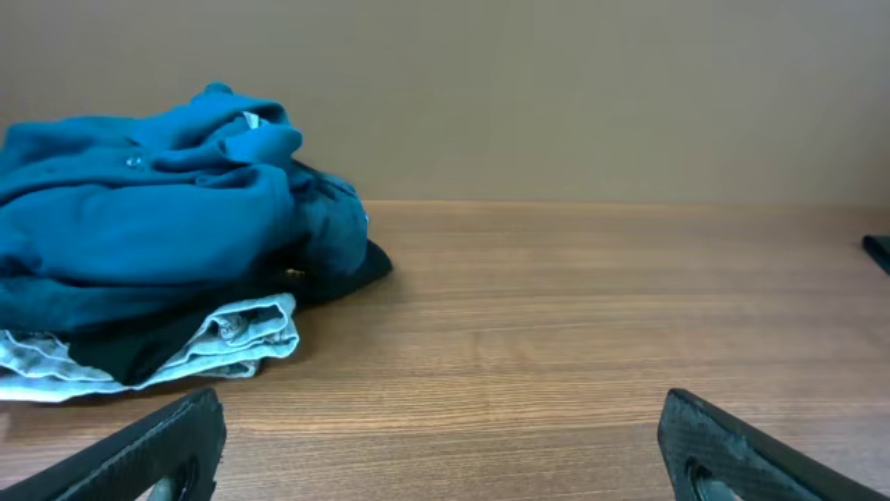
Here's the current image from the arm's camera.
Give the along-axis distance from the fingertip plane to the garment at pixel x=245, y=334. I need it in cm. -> 18.4 centimeters
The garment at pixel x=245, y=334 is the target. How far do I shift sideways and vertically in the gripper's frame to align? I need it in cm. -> left 13.9 centimeters, down 11.8 centimeters
